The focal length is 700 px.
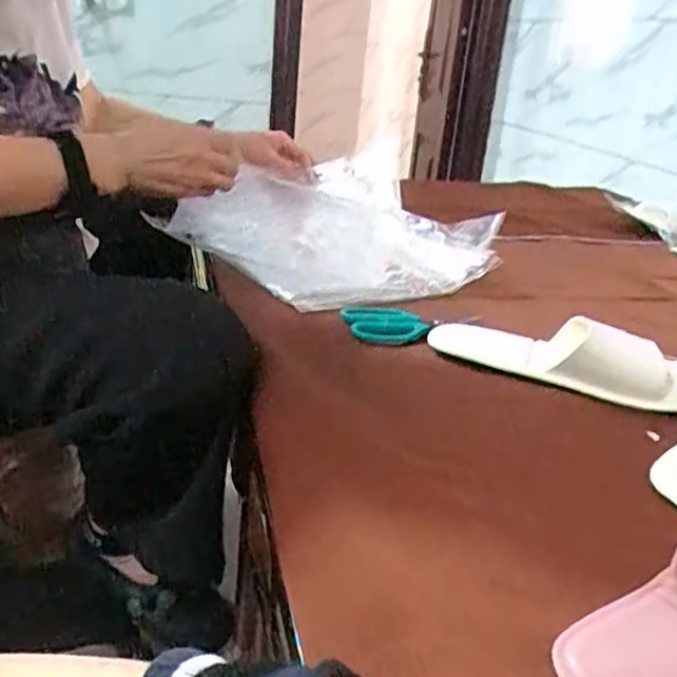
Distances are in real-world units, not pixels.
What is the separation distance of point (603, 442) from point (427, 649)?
0.868 ft

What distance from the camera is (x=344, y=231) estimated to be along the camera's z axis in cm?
86.3

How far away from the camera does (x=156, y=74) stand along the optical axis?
1.811m

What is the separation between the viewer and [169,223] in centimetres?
89.5

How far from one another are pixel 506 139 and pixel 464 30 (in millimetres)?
497

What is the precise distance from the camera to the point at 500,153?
101.55 inches

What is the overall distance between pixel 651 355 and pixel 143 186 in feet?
1.680

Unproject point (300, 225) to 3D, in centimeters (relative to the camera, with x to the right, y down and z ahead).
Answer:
(-4.6, -13.5, 83.6)

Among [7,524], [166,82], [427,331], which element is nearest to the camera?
[427,331]

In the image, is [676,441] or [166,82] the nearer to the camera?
[676,441]

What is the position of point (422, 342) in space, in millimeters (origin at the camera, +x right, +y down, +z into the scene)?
(81, 4, 681)

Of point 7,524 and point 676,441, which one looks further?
point 7,524

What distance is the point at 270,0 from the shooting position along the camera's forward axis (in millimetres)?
1957

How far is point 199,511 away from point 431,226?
1.669ft

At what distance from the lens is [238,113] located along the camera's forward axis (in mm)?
2268

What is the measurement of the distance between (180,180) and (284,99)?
176.1 cm

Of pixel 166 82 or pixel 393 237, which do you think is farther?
pixel 166 82

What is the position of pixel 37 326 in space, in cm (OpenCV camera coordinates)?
(-32.3, -1.3, 75.6)

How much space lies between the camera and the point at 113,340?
745 millimetres

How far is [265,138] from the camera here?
1.012 meters

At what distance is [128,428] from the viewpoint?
0.758 m

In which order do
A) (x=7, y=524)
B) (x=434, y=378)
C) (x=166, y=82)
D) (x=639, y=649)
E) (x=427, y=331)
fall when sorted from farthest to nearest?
(x=166, y=82) → (x=7, y=524) → (x=427, y=331) → (x=434, y=378) → (x=639, y=649)

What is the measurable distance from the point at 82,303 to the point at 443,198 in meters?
0.794
